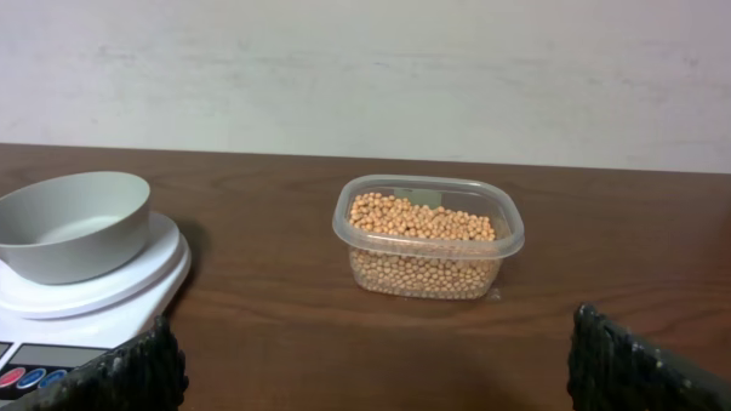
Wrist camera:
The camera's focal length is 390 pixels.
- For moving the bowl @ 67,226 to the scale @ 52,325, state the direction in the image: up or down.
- down
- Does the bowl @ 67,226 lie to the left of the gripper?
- yes
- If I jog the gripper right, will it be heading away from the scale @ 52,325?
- yes
